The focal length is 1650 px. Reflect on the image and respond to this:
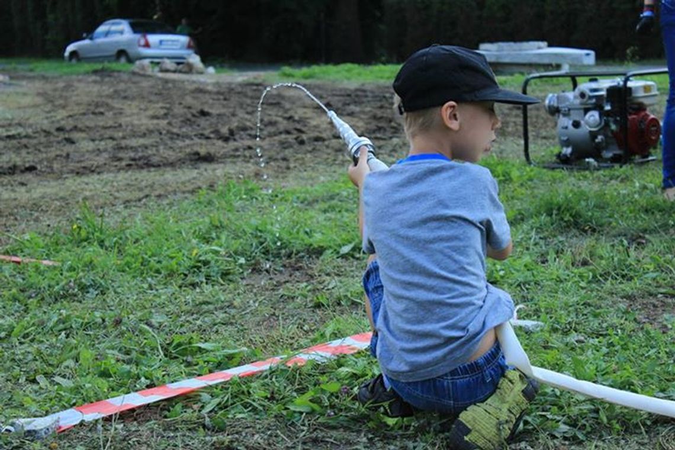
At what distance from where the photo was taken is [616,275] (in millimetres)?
8093

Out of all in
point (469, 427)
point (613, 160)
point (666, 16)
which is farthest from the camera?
point (613, 160)

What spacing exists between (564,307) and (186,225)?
3.55 m

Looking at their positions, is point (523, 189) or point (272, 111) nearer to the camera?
point (523, 189)

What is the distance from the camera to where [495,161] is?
516 inches

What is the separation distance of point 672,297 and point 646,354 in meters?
1.40

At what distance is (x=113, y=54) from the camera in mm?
47265

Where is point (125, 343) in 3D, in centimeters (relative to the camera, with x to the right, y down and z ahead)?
(-89, 49, 692)

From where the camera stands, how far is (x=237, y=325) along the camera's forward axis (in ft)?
24.4

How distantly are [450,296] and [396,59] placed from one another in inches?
1685

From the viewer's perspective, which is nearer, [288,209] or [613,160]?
[288,209]

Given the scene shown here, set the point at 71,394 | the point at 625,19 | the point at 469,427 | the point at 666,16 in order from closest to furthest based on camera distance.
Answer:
the point at 469,427 < the point at 71,394 < the point at 666,16 < the point at 625,19

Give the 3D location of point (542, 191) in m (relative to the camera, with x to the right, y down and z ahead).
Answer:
(1.43, -0.23, 11.55)

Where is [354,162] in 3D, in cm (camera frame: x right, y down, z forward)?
(6, -22, 595)

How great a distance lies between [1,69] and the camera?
45.5 metres

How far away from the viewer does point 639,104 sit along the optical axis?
13.2 metres

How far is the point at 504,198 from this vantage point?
1118 cm

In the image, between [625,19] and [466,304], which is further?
[625,19]

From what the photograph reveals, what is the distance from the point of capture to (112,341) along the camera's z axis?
6994 millimetres

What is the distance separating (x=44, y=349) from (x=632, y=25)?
31.5m

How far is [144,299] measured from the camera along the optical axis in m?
8.00

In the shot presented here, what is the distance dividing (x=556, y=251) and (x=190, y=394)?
11.8 ft

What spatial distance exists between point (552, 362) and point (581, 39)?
3338 cm
